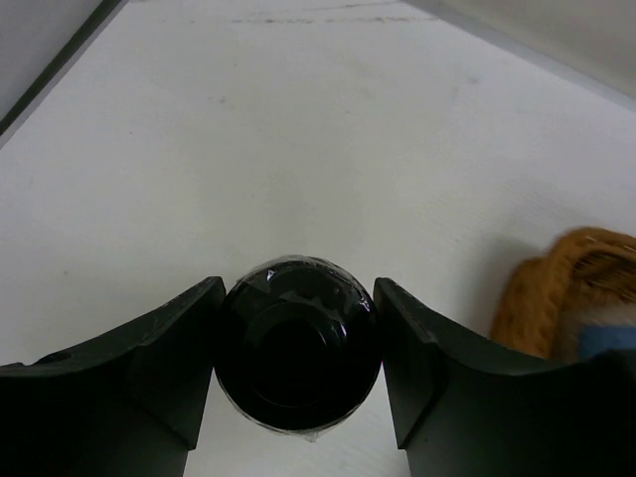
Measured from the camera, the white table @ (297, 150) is 31.1 centimeters away.
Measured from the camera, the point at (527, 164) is 32.2 centimeters away.
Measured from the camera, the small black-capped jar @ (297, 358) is 10.9 centimeters away.
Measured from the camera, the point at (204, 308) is 12.5 centimeters away.
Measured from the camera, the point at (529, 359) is 6.9 centimeters away.
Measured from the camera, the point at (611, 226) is 31.2 centimeters away.
